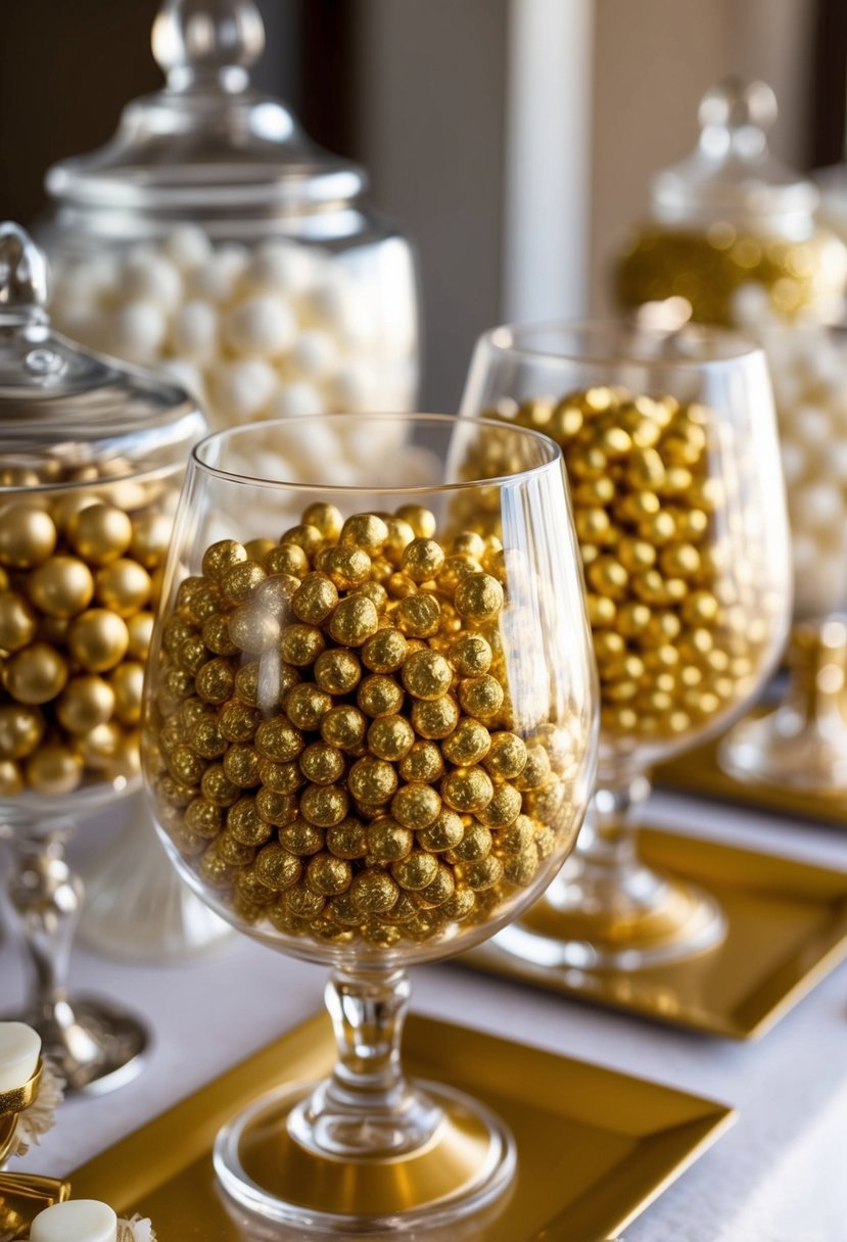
Seen from the camera, the glass jar lid at (733, 165) lies at a depth of 1.01 meters.
Looking at the glass goblet filled with gold candy at (373, 769) and the spot at pixel (802, 701), the one further back is the spot at pixel (802, 701).
Looking through the camera, the glass foot base at (365, 1182) is about 0.60 meters away.
